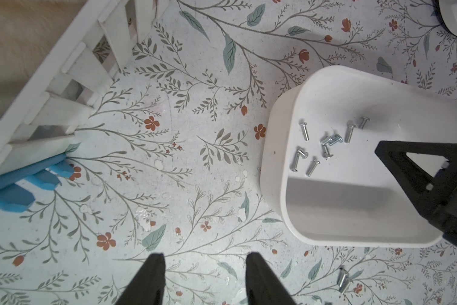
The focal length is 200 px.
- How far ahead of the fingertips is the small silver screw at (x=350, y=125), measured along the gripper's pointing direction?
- Roughly 19.4 centimetres.
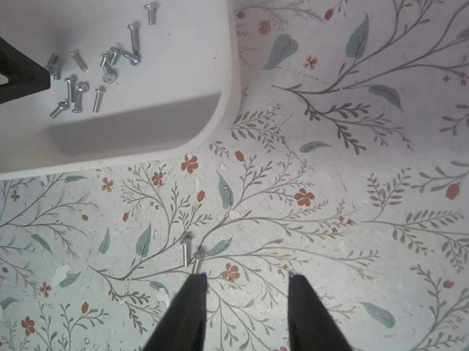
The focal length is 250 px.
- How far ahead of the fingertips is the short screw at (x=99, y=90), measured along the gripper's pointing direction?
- Roughly 18.8 centimetres.
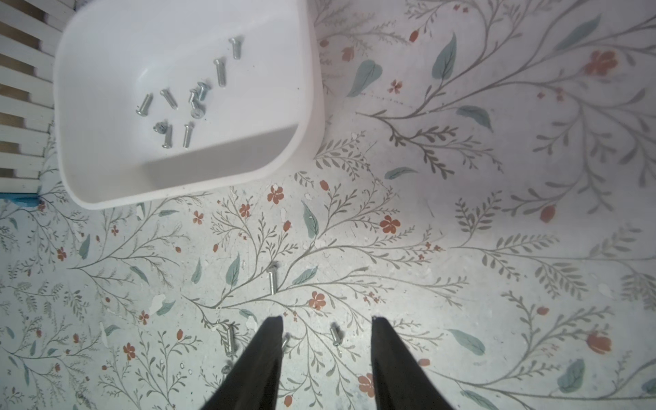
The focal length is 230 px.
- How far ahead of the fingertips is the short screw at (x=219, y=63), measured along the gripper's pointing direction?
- Roughly 19.5 centimetres.
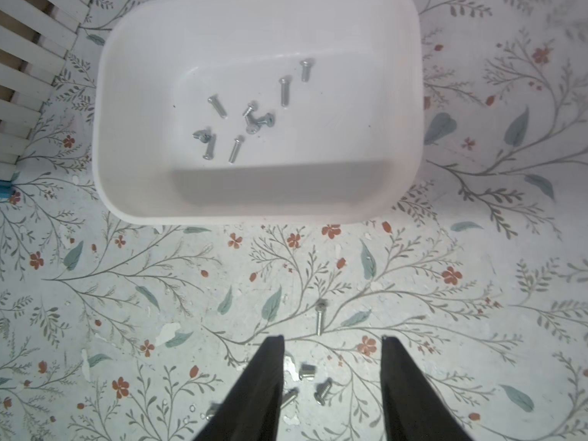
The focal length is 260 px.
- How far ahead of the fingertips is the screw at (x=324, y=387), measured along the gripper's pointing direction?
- Roughly 6.9 centimetres.
